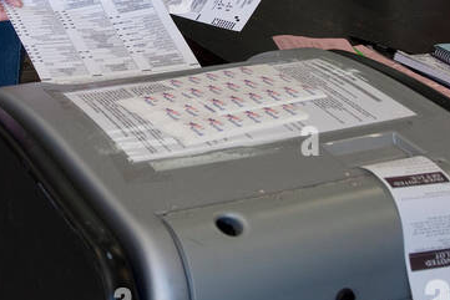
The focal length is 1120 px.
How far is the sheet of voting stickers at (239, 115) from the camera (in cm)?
95.7
